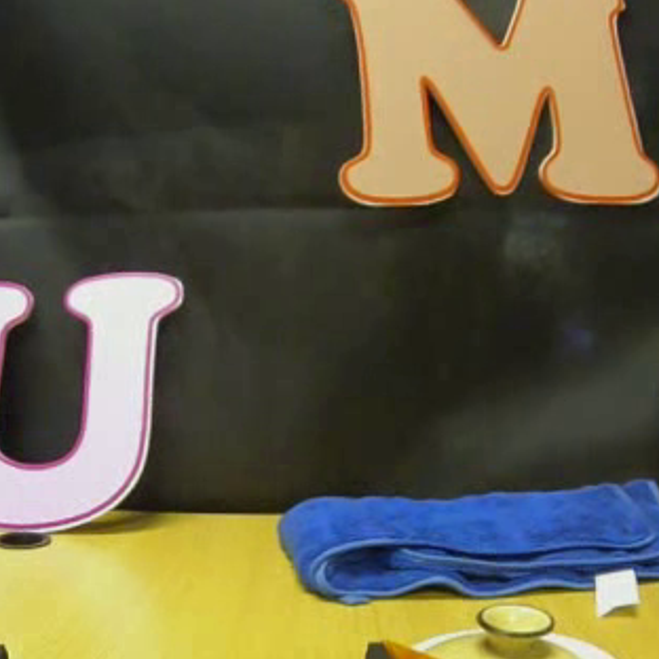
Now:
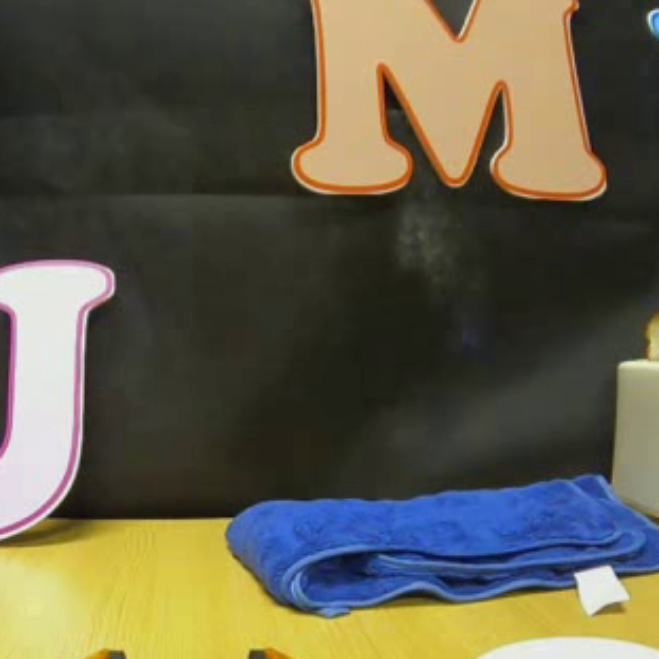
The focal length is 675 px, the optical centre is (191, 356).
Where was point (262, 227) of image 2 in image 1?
[319, 238]
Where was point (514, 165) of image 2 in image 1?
[563, 171]
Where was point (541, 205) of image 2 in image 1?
[594, 210]
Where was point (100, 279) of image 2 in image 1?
[169, 290]
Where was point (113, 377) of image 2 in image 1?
[182, 380]
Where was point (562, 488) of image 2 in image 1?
[608, 493]
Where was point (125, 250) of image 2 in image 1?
[192, 262]
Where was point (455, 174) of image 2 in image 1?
[502, 182]
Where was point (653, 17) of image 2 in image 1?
out of view
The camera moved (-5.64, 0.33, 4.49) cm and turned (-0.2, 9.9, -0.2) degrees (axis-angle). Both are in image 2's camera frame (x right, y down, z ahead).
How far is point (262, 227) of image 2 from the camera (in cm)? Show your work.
Match in image 1: (319, 238)
Lens distortion: too large to triangulate
Depth by eye ≈ 66.4 cm
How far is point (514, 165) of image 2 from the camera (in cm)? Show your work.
Match in image 1: (563, 171)
Lens distortion: too large to triangulate
Depth by eye ≈ 63.9 cm
